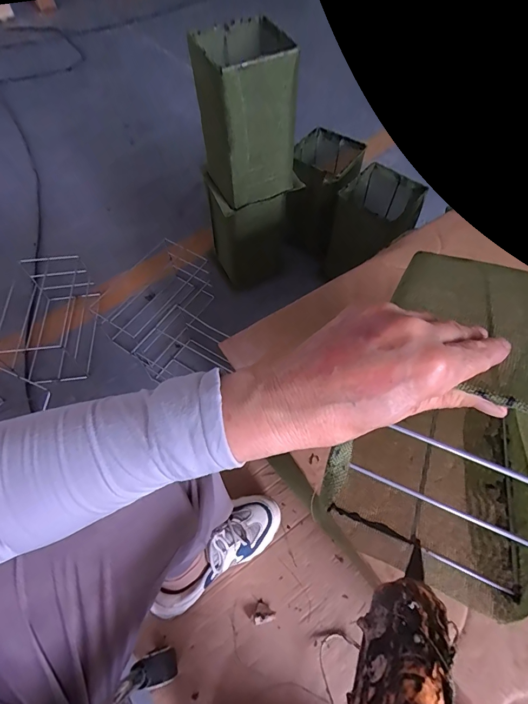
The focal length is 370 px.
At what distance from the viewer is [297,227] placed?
3.011 ft

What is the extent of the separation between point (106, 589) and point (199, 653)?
42.9 cm

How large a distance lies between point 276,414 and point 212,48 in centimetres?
71.1

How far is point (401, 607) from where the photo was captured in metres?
0.21

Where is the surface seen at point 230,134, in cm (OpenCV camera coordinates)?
(-5.7, -37.3, 63.2)

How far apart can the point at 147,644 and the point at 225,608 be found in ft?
0.43

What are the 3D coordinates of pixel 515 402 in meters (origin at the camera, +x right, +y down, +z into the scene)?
(0.127, 0.025, 0.187)

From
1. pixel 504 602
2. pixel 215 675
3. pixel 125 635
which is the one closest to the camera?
pixel 504 602

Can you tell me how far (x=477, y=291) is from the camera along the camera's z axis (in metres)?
0.32

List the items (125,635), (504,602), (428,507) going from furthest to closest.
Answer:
1. (428,507)
2. (125,635)
3. (504,602)

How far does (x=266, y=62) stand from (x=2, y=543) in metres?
0.67

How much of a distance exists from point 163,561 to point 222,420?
0.630 ft

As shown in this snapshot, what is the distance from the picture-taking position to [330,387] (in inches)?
7.44

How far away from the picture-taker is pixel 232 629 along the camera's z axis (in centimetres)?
60.9

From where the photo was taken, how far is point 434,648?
0.20 metres

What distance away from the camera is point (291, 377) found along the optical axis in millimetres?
199

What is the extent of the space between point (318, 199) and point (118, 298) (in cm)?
55.7

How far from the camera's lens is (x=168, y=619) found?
0.61 m

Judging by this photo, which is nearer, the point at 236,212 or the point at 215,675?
the point at 215,675

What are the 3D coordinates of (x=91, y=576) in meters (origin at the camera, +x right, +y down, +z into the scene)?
(-0.131, 0.171, 0.280)

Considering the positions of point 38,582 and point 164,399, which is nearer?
point 164,399

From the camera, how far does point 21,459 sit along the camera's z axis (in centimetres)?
22.3

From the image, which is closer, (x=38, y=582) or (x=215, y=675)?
(x=38, y=582)
